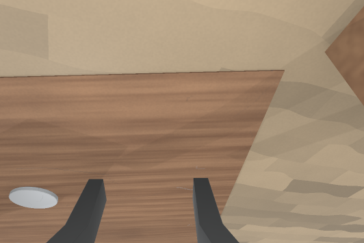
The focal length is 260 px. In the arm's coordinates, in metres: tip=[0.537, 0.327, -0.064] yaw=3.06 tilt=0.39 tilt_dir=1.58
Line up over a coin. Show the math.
Coin: at (33, 197)
Going straight down, the gripper lands at: (149, 172)
Gap right in the picture ≈ -0.061 m
Gap up in the picture ≈ -0.017 m
Picture right, in the arm's axes = (cos(yaw), sin(yaw)) = (cos(3.06), sin(3.06)) = (-0.997, 0.082)
Picture up, in the arm's axes = (-sin(yaw), cos(yaw)) = (-0.082, -0.997)
Move = gap right * picture right + gap up * picture up = -0.061 * (-0.997, 0.082) + (-0.017) * (-0.082, -0.997) = (0.062, 0.012) m
Target = tip + move = (0.537, 0.327) + (0.062, 0.012) = (0.599, 0.339) m
Distance to move = sqrt(0.062^2 + 0.012^2) = 0.063 m
Lined up before moving (within 0.02 m)? 0.063 >= 0.02, so no
